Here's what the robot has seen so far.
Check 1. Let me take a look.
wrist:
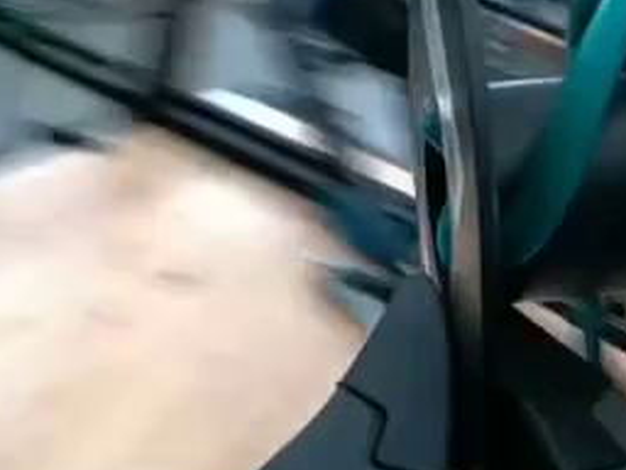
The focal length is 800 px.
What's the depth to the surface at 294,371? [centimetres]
51.3 cm

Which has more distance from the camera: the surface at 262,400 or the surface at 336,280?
The surface at 336,280

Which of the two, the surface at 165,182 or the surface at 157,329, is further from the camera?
The surface at 165,182

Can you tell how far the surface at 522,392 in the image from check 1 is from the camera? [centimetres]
7.2 cm

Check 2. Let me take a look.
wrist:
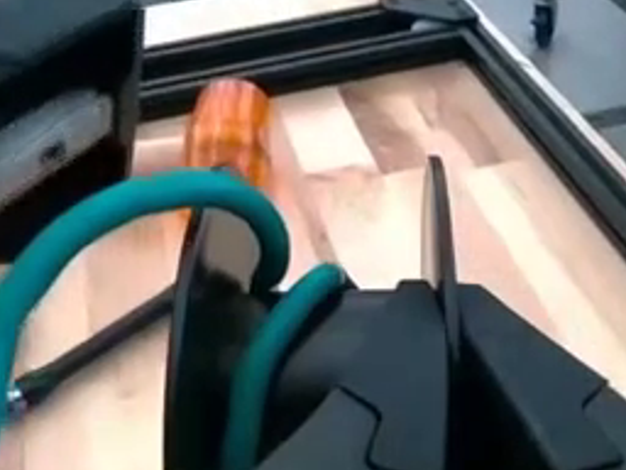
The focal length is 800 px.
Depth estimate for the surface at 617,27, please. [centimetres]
220.8 cm

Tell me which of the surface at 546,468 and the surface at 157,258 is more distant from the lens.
The surface at 157,258

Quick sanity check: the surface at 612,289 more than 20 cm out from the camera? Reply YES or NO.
YES

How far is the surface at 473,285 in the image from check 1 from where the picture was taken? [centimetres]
8.6 cm

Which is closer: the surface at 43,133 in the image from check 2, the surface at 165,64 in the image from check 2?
The surface at 43,133 in the image from check 2

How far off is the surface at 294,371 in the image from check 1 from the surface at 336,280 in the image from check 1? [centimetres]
11.4 cm

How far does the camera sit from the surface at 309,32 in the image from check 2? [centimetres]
59.0 cm

